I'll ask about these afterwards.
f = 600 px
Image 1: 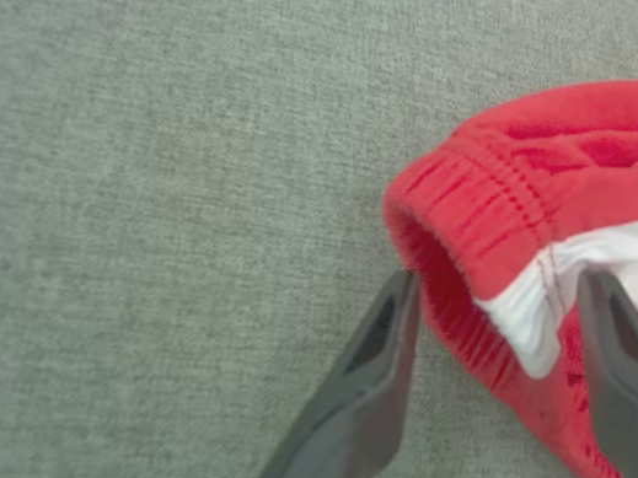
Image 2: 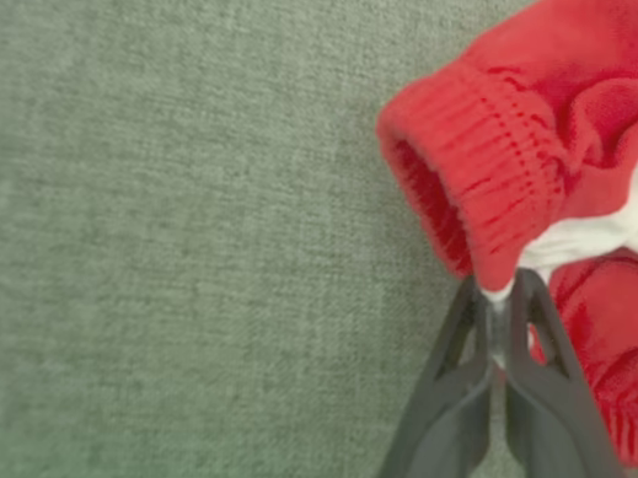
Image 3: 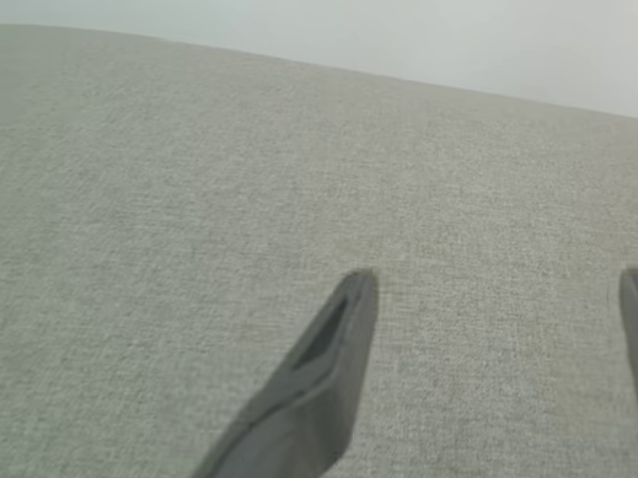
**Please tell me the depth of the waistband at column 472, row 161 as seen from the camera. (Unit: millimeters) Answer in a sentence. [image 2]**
I'd estimate 92 millimetres.

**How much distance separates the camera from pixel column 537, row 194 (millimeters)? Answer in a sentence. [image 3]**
I'd say 302 millimetres.

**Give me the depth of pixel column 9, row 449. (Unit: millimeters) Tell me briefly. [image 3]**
Approximately 197 millimetres.

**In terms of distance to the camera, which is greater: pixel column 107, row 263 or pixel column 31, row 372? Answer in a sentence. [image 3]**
Pixel column 107, row 263 sits farther back.

